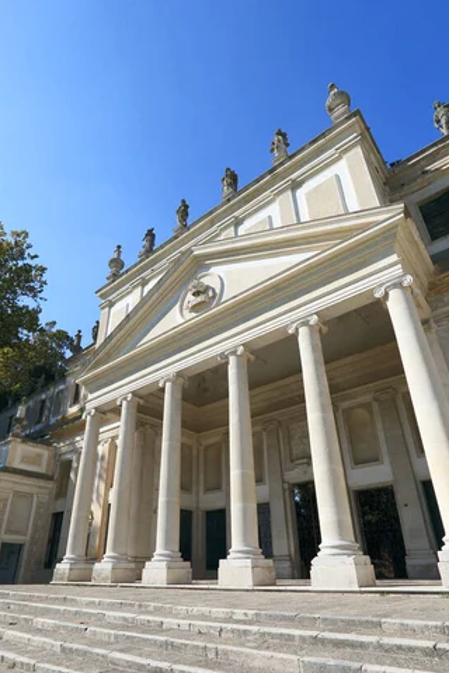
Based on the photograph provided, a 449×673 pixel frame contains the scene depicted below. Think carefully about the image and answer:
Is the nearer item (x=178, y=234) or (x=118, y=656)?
(x=118, y=656)

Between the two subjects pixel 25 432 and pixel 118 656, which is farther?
pixel 25 432

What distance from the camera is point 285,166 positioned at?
16.3 m

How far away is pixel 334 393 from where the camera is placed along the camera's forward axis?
16009 mm

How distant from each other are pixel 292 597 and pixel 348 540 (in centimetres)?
194

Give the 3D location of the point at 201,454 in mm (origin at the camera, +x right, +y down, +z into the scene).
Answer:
(-1139, 5812, 19149)

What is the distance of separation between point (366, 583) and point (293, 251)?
8.69 metres

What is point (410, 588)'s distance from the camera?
708 cm

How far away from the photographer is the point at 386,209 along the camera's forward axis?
34.1ft

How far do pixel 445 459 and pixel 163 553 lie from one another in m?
7.90

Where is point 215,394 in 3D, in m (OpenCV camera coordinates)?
(-0.42, 2.65, 17.89)

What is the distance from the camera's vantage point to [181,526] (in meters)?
17.1

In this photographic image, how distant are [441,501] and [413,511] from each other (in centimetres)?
580

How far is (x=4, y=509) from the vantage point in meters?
18.8

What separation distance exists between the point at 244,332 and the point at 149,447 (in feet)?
26.8

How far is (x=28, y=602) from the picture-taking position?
338 inches

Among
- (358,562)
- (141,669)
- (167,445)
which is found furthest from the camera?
(167,445)

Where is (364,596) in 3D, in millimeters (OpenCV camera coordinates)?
(2428, 4537, 6741)

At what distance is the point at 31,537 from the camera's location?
766 inches

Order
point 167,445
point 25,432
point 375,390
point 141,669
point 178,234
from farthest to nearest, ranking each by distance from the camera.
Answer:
point 25,432 > point 178,234 > point 375,390 > point 167,445 > point 141,669

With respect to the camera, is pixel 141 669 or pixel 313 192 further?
pixel 313 192

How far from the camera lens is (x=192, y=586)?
972cm

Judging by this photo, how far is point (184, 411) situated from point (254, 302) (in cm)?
803
